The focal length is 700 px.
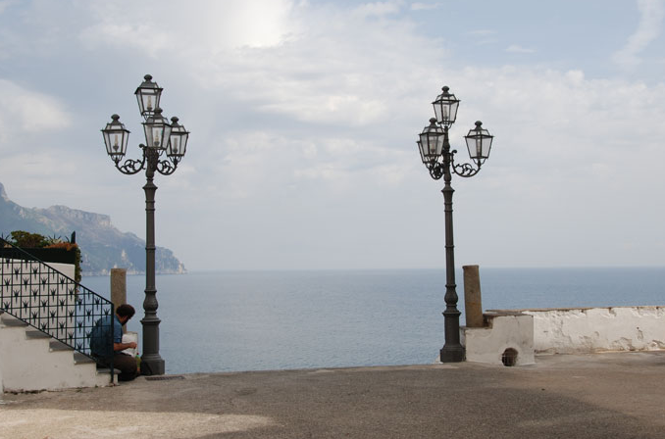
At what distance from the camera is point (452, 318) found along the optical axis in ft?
42.7

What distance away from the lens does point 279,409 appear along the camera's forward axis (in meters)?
8.71

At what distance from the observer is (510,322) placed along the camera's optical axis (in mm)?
12927

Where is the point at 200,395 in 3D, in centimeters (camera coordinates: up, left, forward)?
(-246, 184, 986)

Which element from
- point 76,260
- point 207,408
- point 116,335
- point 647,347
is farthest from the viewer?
point 76,260

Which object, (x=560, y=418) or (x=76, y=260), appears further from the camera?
(x=76, y=260)

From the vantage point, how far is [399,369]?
1204 cm

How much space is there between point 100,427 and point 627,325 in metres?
11.1

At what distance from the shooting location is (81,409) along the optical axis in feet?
29.5

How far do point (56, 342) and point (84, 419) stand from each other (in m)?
2.79

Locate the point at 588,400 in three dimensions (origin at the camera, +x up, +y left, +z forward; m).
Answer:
(-2.32, -3.28, 8.99)

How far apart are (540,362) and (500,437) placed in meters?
6.56

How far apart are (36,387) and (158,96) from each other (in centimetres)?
555

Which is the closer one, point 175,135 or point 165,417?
point 165,417

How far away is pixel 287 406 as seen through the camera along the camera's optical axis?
889cm

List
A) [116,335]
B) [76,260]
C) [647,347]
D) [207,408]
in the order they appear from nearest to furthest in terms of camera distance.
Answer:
[207,408] < [116,335] < [647,347] < [76,260]

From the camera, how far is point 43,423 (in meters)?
8.08

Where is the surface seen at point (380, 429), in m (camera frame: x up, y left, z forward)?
(-2.24, -0.51, 7.50)

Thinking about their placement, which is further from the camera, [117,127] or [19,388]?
[117,127]

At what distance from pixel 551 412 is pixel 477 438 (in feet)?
5.48

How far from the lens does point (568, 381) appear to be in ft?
34.9

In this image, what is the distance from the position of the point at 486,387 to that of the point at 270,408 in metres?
3.24

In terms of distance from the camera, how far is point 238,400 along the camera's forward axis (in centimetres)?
940
